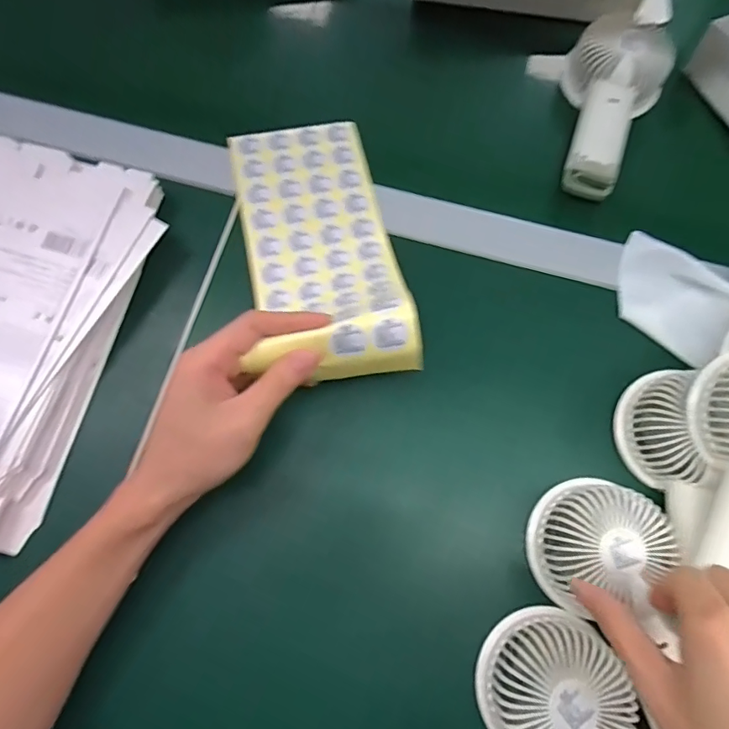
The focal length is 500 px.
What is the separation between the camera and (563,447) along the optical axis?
411 millimetres

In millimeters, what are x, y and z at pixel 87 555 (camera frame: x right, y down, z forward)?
(-161, 111, 289)

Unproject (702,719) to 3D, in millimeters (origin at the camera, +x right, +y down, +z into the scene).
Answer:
(141, 148, 207)

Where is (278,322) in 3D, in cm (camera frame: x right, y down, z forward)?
(-5.3, -2.6, 30.5)

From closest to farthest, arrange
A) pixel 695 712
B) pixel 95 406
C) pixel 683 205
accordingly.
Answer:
pixel 695 712, pixel 95 406, pixel 683 205

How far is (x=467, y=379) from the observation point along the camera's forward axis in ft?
1.390

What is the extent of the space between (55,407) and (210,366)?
14.7 centimetres

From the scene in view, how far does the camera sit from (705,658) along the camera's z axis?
21.3 cm

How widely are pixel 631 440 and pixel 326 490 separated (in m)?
0.225

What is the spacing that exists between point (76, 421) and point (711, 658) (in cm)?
39.8

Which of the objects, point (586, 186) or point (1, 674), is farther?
point (586, 186)

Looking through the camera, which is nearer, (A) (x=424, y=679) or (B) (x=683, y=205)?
(A) (x=424, y=679)

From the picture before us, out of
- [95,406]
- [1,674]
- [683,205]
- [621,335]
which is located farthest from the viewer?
[683,205]

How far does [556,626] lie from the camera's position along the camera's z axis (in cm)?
31.4

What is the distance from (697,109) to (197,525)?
0.558 metres

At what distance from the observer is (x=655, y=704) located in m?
0.227

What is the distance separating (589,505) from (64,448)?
1.198 ft

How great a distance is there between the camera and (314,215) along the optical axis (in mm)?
414

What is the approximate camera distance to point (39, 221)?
1.227 ft

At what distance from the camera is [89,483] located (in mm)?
376

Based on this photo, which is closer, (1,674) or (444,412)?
(1,674)

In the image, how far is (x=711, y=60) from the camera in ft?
1.434

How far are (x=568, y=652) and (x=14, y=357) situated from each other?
0.411 metres
